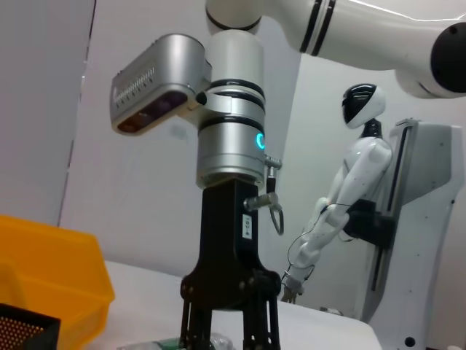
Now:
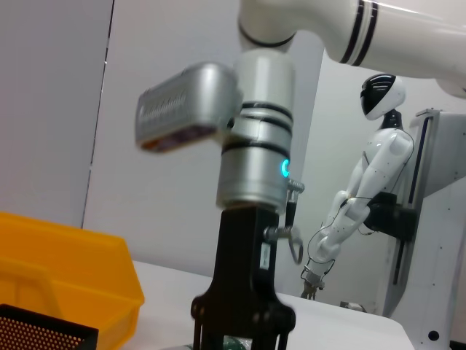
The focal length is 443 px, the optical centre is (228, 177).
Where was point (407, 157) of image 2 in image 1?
[386, 166]
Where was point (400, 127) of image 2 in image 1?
[380, 136]
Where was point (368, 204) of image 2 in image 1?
[347, 211]
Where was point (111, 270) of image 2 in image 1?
[81, 267]
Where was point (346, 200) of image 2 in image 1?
[326, 206]
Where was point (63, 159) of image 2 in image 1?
[40, 158]
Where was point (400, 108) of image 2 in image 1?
[380, 117]
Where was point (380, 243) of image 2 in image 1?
[360, 250]
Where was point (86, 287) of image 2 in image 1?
[56, 284]
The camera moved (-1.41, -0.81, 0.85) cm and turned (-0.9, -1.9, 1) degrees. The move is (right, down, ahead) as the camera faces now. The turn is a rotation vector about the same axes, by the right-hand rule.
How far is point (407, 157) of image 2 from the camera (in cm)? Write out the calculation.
Same point in image 1: (386, 166)
Lens distortion: small
Without the rotation = (386, 166) rotated by (0.9, 1.9, -1) degrees = (403, 156)
Parallax in x = 403 - 407 = -4 px, too small to triangulate
Depth by eye ≈ 184.0 cm
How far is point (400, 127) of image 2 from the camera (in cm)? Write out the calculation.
Same point in image 1: (380, 136)
Lens distortion: small
Without the rotation = (380, 136) rotated by (0.9, 1.9, -1) degrees = (396, 126)
Parallax in x = 396 - 400 = -4 px, too small to triangulate
Depth by eye ≈ 198.6 cm
